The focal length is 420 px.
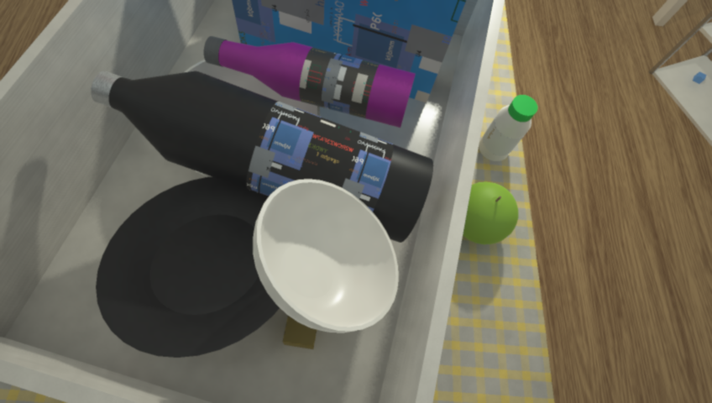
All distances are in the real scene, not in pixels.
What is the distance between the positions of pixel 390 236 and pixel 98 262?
1.054ft

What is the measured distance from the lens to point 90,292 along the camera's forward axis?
44.4 cm

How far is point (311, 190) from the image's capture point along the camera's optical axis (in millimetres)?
351

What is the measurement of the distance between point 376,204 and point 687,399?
1212 mm

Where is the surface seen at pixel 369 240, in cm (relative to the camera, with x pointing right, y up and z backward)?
(1.2, -3.5, -37.1)

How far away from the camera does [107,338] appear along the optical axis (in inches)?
16.82

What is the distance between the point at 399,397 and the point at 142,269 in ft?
0.837

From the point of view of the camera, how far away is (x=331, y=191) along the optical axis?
359 mm

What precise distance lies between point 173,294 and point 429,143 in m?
0.361

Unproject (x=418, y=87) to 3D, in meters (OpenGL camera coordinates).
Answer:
(0.085, 0.154, -0.569)

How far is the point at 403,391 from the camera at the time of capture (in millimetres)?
323

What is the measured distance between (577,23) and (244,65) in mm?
1629

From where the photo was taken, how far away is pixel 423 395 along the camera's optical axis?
0.278 meters

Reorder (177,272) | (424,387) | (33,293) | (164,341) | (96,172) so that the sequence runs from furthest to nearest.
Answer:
(96,172) → (33,293) → (177,272) → (164,341) → (424,387)

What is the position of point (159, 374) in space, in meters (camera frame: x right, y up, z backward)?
(-0.196, -0.172, -0.418)

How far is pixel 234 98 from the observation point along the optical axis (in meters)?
0.363

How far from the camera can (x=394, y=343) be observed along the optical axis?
43.7 centimetres

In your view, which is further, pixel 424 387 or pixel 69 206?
pixel 69 206

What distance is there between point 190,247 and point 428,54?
1.157 ft

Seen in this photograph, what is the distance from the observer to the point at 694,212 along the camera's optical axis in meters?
1.323

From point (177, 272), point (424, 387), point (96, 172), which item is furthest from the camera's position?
point (96, 172)

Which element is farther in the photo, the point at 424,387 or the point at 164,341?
the point at 164,341
